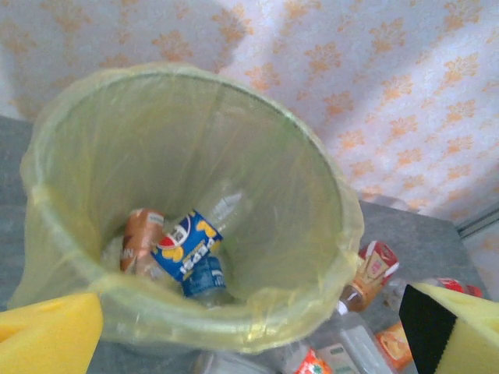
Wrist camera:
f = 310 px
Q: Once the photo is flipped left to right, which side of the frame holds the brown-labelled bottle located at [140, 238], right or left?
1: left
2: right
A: 2
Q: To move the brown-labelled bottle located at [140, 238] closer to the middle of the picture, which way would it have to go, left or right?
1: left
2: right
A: 2
